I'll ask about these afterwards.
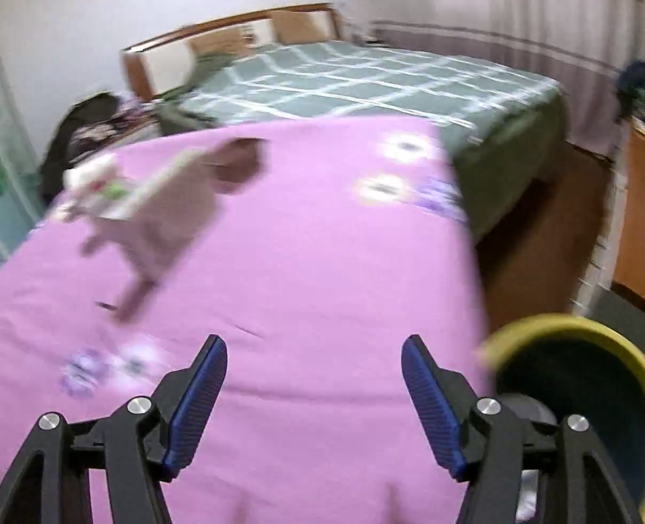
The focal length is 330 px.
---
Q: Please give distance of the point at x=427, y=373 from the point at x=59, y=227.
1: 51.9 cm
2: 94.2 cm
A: 1
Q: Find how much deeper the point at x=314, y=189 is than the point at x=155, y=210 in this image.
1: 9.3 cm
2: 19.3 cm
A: 1
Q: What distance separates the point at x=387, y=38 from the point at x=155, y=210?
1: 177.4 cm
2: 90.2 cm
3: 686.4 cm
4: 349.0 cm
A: 4
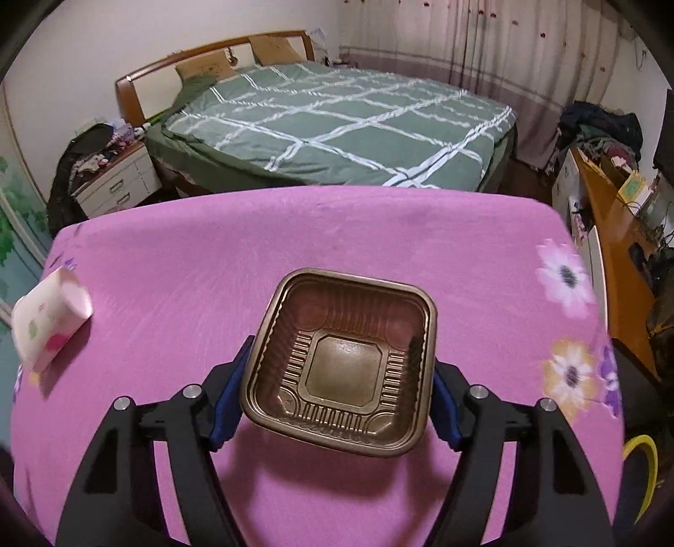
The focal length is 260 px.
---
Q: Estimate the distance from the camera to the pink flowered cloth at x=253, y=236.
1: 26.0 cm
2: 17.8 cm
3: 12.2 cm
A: 2
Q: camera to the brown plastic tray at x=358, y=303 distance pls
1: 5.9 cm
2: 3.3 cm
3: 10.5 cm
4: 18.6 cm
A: 3
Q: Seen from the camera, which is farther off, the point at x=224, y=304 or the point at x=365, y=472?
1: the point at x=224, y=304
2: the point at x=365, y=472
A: 1
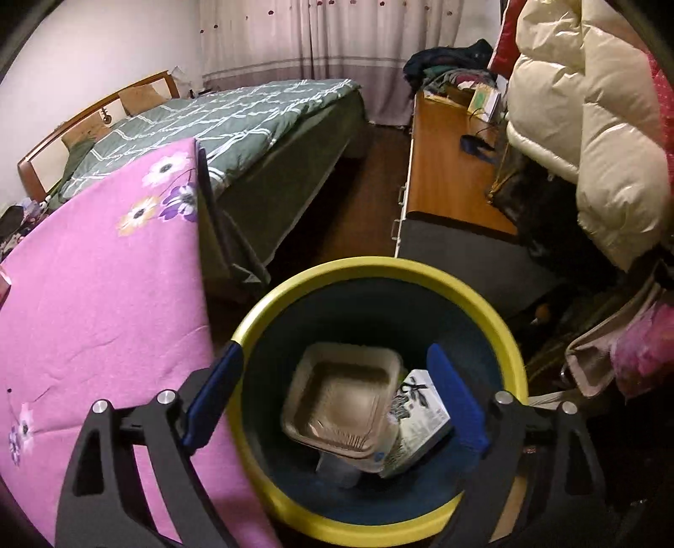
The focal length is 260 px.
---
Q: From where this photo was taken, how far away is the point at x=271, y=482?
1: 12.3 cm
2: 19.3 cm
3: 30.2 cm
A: 1
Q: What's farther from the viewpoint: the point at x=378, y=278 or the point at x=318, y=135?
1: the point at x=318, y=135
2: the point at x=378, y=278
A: 1
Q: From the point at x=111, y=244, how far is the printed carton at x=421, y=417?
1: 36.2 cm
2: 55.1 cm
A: 1
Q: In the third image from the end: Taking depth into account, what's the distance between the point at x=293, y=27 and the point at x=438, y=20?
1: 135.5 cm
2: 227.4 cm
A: 1
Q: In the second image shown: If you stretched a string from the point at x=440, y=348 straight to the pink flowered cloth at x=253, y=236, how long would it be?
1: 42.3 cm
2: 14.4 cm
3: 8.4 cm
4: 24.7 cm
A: 2
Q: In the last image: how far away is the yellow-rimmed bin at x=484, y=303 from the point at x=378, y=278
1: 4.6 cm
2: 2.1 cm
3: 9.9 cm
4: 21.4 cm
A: 3
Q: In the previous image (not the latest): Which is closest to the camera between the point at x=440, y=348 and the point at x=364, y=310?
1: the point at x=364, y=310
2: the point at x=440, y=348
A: 1
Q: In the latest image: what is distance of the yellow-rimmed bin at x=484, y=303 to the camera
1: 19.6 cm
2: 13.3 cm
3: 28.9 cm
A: 1
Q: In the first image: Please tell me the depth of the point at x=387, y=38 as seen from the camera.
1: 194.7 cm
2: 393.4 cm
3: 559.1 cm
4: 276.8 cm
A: 4
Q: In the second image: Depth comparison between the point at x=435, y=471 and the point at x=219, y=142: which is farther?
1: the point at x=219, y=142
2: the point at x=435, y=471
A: 1
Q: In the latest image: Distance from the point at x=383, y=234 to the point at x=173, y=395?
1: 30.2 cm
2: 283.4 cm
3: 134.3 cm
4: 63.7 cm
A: 3
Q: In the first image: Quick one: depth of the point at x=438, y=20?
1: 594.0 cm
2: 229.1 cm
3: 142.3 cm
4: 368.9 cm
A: 2
